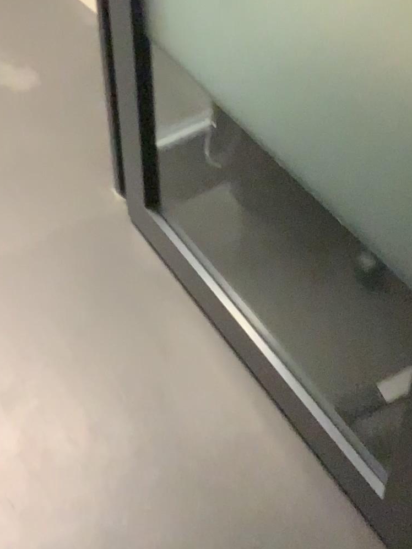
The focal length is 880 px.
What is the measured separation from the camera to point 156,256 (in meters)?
1.82

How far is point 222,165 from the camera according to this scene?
1.84 m

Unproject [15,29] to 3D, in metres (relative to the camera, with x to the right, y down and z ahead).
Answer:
(-0.55, -0.70, 2.48)

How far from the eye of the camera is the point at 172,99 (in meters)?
2.19

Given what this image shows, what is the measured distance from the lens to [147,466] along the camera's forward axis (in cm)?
151

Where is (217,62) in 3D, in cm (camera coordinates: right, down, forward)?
(2, -32, 130)

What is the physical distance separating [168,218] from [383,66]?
3.22ft

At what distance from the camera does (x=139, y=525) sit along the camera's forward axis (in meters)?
1.44

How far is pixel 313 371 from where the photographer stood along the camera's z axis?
5.33 feet

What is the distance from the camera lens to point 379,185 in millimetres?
1052

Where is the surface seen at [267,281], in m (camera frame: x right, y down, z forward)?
(0.13, 0.01, 1.81)

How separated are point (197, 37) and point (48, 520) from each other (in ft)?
2.63

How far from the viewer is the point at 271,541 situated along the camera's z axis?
1.42 metres

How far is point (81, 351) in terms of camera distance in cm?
168
